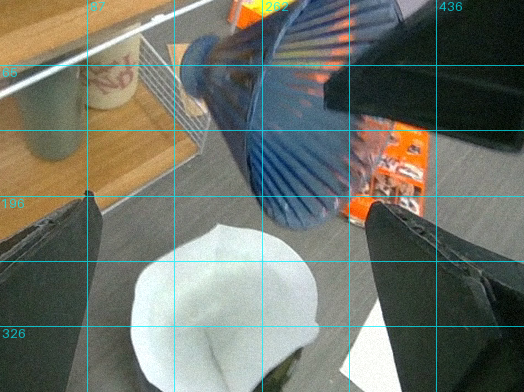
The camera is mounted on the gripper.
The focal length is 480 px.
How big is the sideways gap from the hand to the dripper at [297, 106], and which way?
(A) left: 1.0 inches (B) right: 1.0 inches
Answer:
(B) right: 1.0 inches
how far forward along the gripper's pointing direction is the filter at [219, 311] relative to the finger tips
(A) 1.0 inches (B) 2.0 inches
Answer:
(B) 2.0 inches
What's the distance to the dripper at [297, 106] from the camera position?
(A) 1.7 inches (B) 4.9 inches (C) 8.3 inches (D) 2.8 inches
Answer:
(C) 8.3 inches
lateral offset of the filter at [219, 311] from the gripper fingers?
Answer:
left: 0.6 inches
